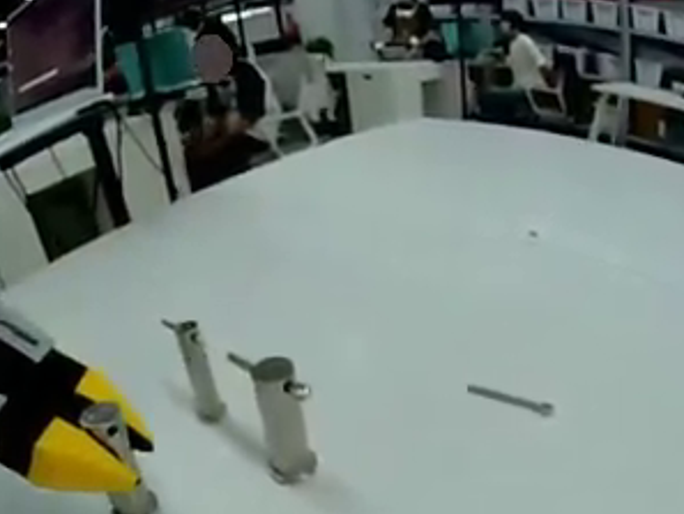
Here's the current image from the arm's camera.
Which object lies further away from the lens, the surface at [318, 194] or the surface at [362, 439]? surface at [318, 194]
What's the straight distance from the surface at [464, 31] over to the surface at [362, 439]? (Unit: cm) 431.6
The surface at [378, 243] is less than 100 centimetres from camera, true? Yes
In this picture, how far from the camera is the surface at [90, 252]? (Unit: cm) 55.7
